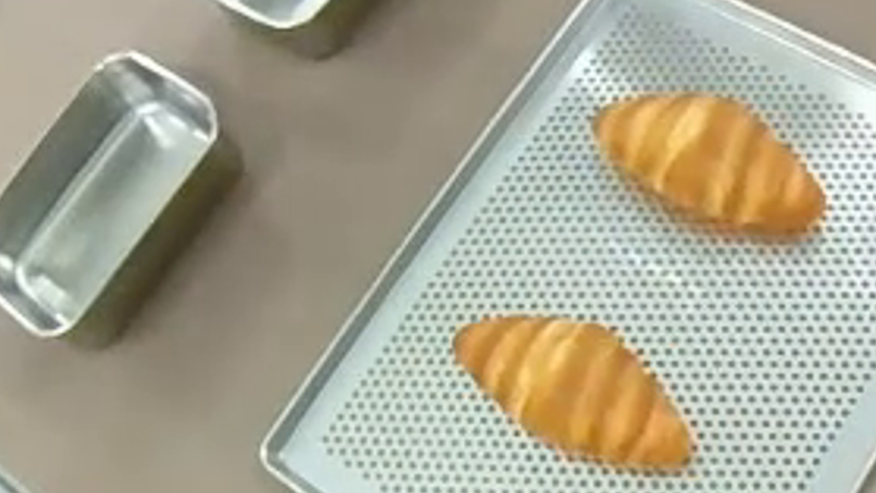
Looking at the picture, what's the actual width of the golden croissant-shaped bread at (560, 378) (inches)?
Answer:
Close to 2.6 inches.
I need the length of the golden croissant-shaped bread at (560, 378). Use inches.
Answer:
I'd guess 4.9 inches.
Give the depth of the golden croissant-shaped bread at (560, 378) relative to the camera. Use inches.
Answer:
23.8 inches from the camera.
